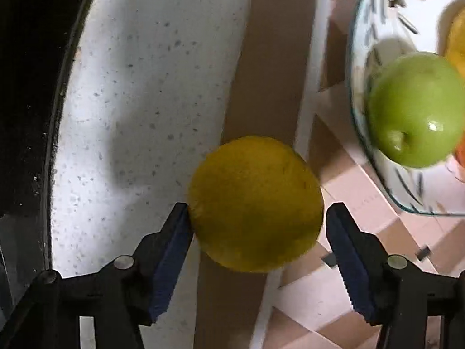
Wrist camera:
Please compute the straight-line distance between the speckled counter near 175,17 and the yellow-green citrus near 256,203. (in mm) Answer in JSON.
Answer: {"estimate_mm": 101}
How wide must the gripper open to fit around the yellow-green citrus? (in mm) Answer in JSON.
Answer: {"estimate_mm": 54}
What's the camera's distance to the speckled counter? (in mm) Answer in JSON.
Answer: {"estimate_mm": 131}
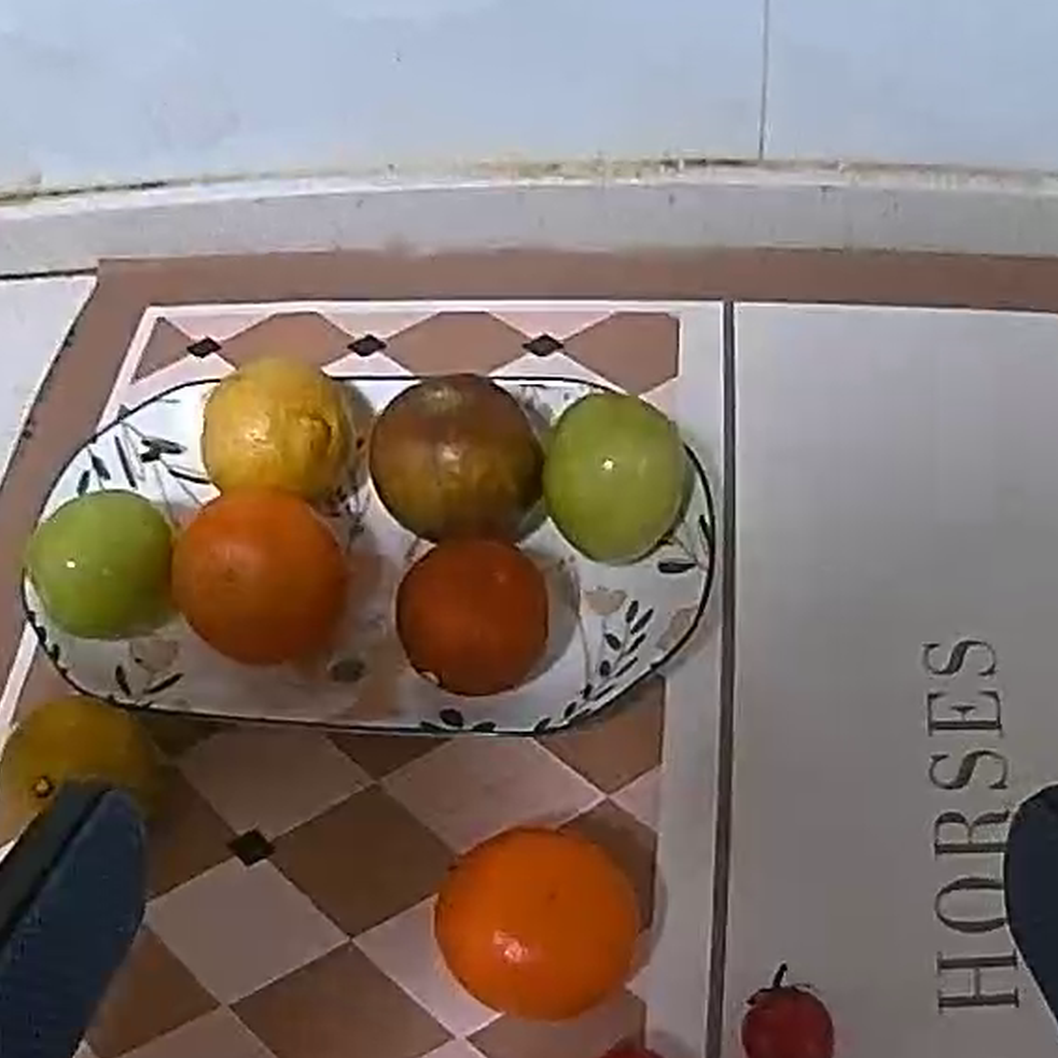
Please compute the straight-line distance between the orange near 538,922 and the full plate near 687,592. (in mm) Answer in JSON.
Answer: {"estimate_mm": 135}
How wide must the gripper open to fit around the orange? (in mm) Answer in JSON.
Answer: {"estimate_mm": 64}
What's the camera's distance to the full plate? (in mm) Answer in JSON.
Answer: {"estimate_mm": 406}
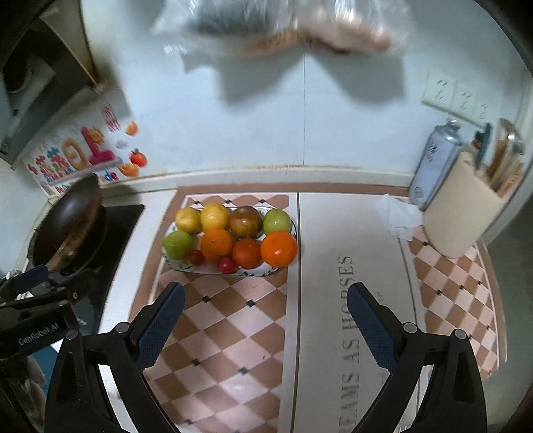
Please compute the straight-line distance between the checked mat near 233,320 and the dark tomato near 246,221. (in mm) Answer in JSON.
Answer: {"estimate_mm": 174}
What's the camera's distance to the dark tomato near 246,221? (in mm) Answer in JSON.
Answer: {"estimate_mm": 367}
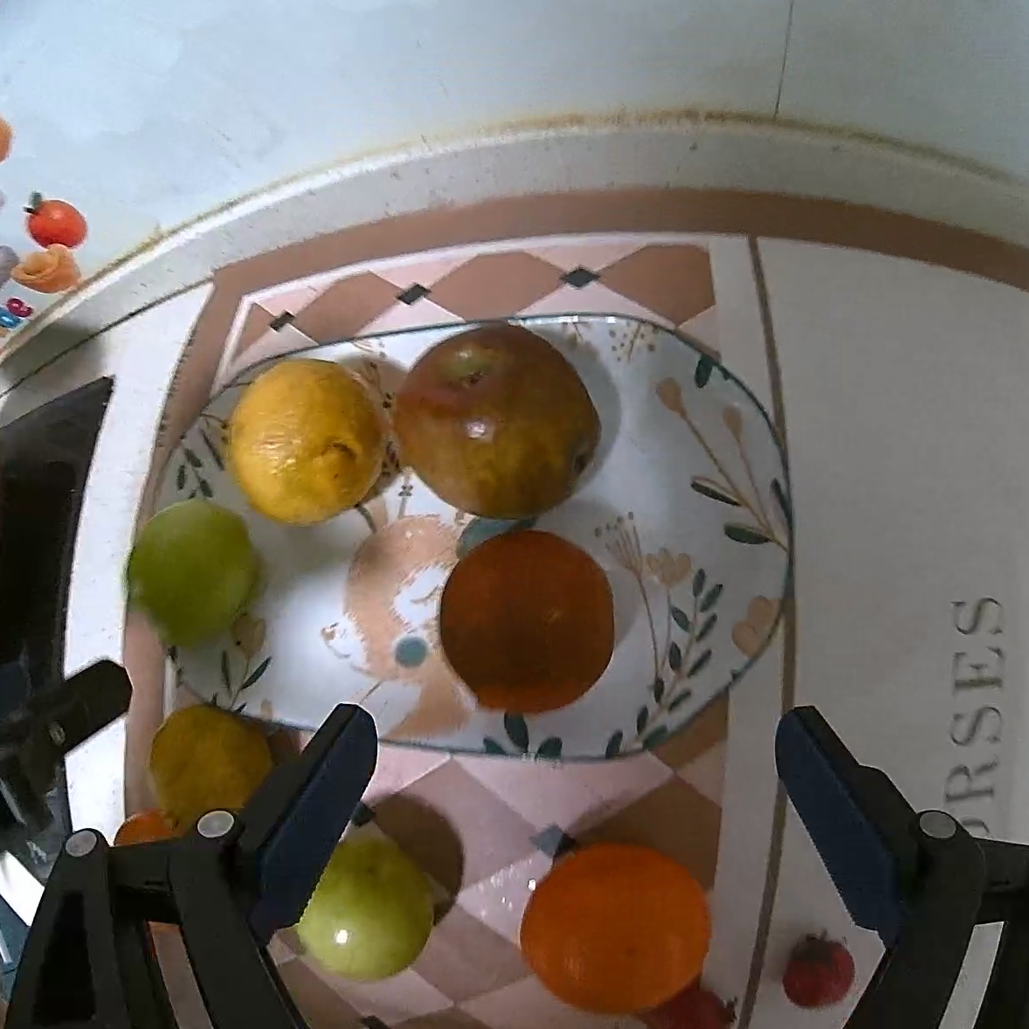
Please compute the straight-line distance between the green fruit near 190,571 and the small green apple near 365,907. (in mm) Answer in JSON.
Answer: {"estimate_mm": 136}
What's the camera's distance to the bright orange near 614,924? (in mm) Answer in JSON.
Answer: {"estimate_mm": 132}
